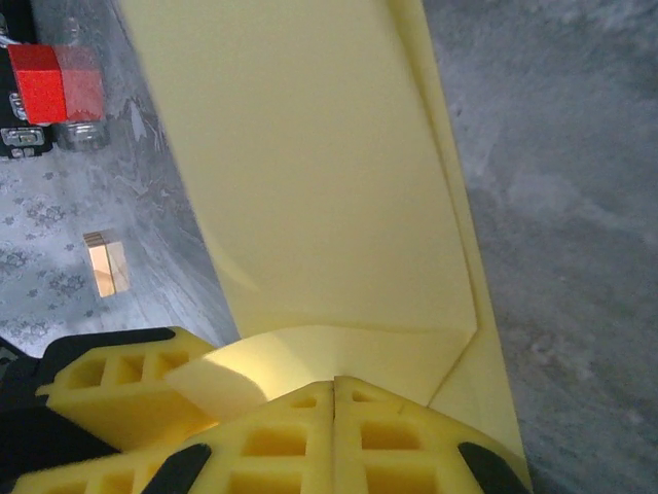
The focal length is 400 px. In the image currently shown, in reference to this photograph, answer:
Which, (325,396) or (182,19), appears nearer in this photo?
(325,396)

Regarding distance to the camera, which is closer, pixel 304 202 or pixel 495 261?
pixel 495 261

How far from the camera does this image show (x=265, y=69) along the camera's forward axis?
0.289 ft

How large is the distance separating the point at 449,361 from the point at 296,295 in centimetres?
4.8

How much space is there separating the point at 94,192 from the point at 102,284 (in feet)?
0.331

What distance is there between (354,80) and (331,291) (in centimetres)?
4.5

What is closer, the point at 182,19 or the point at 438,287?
the point at 438,287

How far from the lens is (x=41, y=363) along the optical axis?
0.402 feet

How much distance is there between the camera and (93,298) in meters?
0.671

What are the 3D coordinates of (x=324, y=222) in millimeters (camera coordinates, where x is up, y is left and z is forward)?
(5, 1, 86)

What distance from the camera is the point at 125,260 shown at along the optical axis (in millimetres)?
307

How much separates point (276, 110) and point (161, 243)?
13.8 cm

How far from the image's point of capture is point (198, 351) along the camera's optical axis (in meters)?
0.129

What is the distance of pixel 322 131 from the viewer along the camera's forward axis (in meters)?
0.078

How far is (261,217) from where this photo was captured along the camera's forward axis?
108 millimetres

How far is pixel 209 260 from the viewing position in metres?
0.152

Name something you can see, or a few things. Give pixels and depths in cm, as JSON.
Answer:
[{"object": "block", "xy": [57, 83], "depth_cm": 33.3}, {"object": "paper", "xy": [319, 185], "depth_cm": 8.4}]

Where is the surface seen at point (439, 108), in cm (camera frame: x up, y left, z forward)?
(2.0, -1.5, 5.7)
